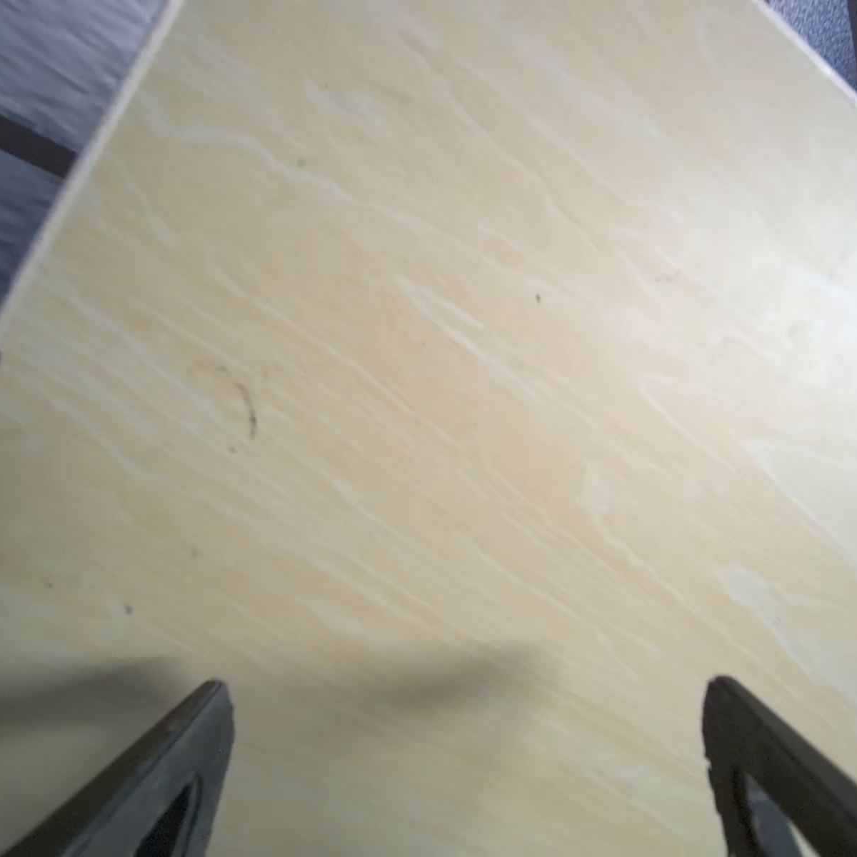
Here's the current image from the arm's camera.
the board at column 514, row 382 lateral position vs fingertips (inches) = 0.6 to the right
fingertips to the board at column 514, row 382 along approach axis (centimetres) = 5.9
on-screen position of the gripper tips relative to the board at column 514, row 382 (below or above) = below
